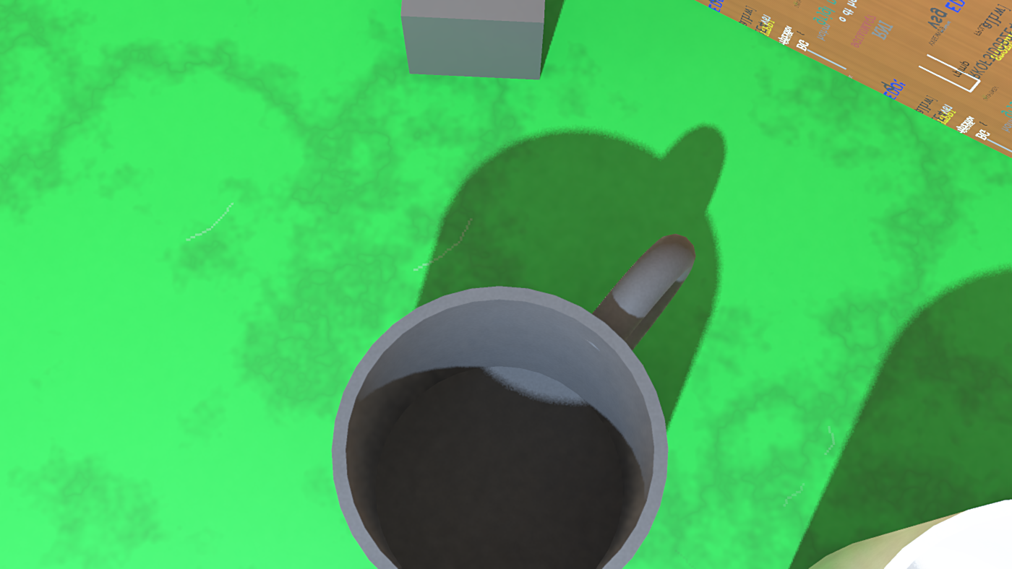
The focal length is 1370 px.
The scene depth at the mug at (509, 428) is 14.6 inches.
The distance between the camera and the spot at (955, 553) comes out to 14.3 inches.
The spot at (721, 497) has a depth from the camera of 14.6 inches.
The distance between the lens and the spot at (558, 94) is 15.7 inches.
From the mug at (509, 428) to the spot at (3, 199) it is 6.2 inches.
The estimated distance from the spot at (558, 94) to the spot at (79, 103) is 5.5 inches.
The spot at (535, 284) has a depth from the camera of 15.1 inches.
